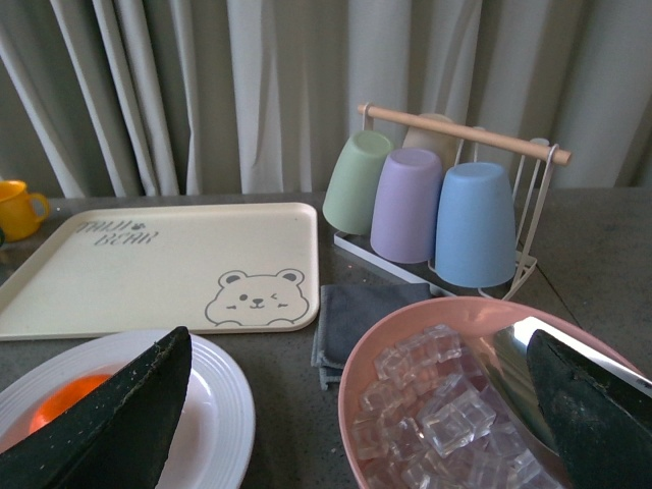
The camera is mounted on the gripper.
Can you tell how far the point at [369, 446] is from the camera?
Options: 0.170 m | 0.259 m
0.259 m
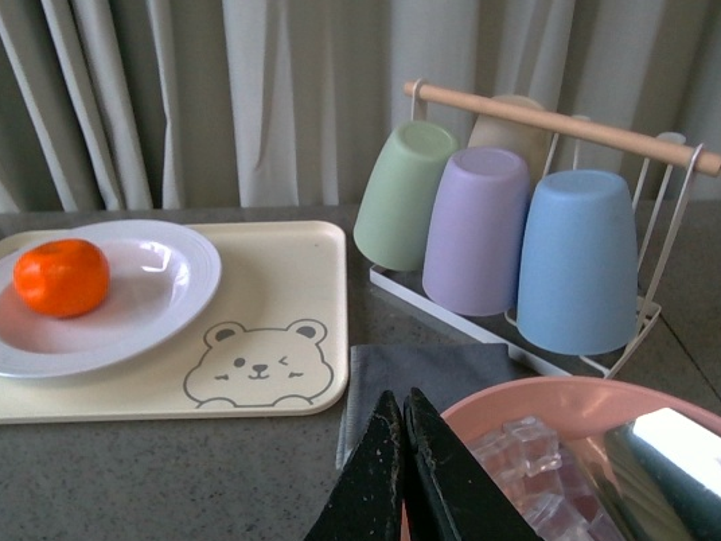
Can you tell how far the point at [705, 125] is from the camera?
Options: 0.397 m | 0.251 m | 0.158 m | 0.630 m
0.630 m
